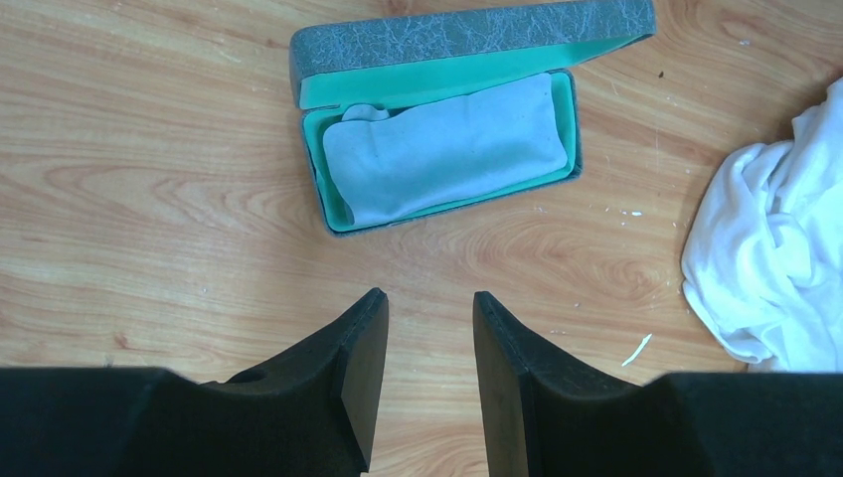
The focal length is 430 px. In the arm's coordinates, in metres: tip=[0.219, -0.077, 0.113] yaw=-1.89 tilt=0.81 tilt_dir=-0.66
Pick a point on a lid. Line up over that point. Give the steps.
Lid: pixel (367, 62)
Spot straight below the gripper: (369, 253)
Error right in the picture ≈ -0.018 m
Error up in the picture ≈ 0.081 m
Picture right, in the arm's axes = (cos(yaw), sin(yaw)) = (cos(-1.89), sin(-1.89)) = (-0.314, -0.949)
Picture up, in the arm's axes = (-sin(yaw), cos(yaw)) = (0.949, -0.314)
Move = error right · picture right + error up · picture up = -0.018 · (-0.314, -0.949) + 0.081 · (0.949, -0.314) = (0.083, -0.008) m
Target = tip + move = (0.219, -0.077) + (0.083, -0.008) = (0.302, -0.085) m
Length of the move = √(0.083² + (-0.008)²) = 0.083 m
Lined up before moving (within 0.02 m)? 0.083 ≥ 0.02, so no
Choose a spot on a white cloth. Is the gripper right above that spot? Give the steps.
White cloth: pixel (762, 258)
Spot straight below the gripper: (369, 253)
Error right in the picture ≈ 0.255 m
Error up in the picture ≈ -0.004 m
Picture right, in the arm's axes = (cos(yaw), sin(yaw)) = (cos(-1.89), sin(-1.89)) = (-0.314, -0.949)
Picture up, in the arm's axes = (-sin(yaw), cos(yaw)) = (0.949, -0.314)
Move = error right · picture right + error up · picture up = 0.255 · (-0.314, -0.949) + (-0.004) · (0.949, -0.314) = (-0.084, -0.241) m
Target = tip + move = (0.219, -0.077) + (-0.084, -0.241) = (0.135, -0.318) m
Length of the move = √((-0.084)² + (-0.241)²) = 0.255 m
Lined up (within 0.02 m)? 0.255 ≥ 0.02, so no
